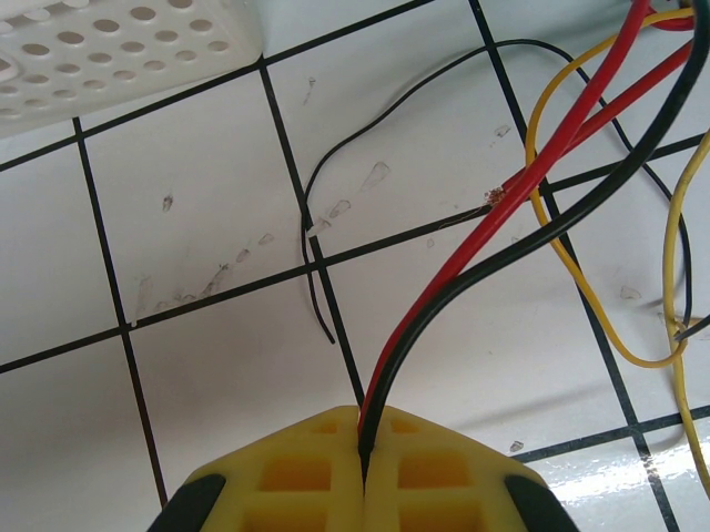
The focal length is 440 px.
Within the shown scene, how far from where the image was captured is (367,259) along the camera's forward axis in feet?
0.624

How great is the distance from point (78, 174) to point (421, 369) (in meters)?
0.191

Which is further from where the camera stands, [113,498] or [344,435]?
[113,498]

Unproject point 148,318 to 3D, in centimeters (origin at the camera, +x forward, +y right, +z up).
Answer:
(20.4, -9.6, -2.3)

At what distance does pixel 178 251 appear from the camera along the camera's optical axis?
0.672 feet

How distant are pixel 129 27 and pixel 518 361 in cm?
19.7

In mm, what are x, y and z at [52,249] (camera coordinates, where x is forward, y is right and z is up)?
(216, -149, 9)

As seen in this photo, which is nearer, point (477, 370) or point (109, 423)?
point (477, 370)

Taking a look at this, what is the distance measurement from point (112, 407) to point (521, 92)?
232 millimetres

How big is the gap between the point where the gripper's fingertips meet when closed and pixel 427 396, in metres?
0.094

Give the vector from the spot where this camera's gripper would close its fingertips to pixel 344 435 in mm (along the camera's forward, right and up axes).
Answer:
(-18, -3, 5)

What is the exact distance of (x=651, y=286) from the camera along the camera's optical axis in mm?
171

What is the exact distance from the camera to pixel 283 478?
0.228 ft

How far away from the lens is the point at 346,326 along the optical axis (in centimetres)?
18.9

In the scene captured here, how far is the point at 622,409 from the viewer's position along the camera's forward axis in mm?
169

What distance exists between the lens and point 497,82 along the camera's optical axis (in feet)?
0.616

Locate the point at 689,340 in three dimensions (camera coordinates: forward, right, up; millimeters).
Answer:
(168, 130, -28)

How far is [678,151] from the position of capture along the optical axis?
6.84 inches

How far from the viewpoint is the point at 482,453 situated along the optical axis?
0.071 metres

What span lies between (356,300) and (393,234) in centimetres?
3.3

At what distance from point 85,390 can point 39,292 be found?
0.055 m

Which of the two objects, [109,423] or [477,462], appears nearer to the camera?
[477,462]

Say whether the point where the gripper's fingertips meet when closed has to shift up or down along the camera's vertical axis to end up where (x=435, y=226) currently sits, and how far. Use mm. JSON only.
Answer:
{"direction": "up", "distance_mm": 52}

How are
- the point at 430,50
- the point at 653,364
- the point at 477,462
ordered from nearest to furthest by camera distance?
the point at 477,462 < the point at 653,364 < the point at 430,50

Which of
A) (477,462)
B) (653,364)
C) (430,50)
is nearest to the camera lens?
(477,462)

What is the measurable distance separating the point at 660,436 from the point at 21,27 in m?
0.274

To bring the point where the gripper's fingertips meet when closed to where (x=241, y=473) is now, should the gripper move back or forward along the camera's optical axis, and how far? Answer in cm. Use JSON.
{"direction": "back", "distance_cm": 2.9}
